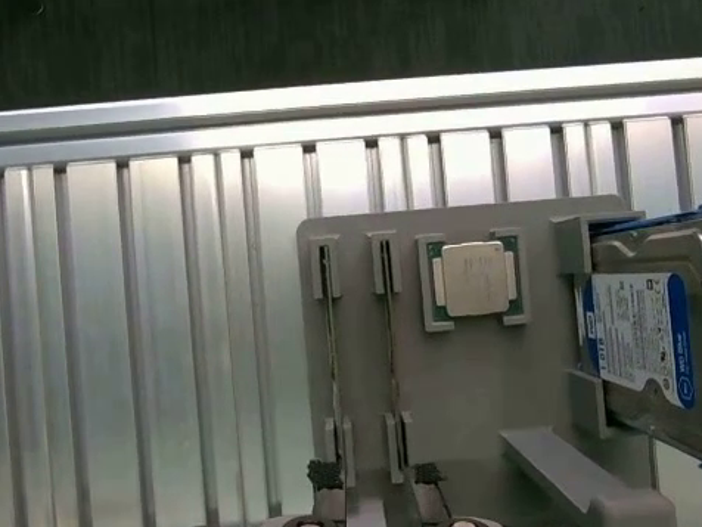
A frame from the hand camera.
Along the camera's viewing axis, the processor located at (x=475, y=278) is thirty-five centimetres out.
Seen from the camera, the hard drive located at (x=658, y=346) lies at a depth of twenty-seven centimetres.
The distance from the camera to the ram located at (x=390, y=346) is thirty-six centimetres.
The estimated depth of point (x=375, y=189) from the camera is thirty-seven centimetres.
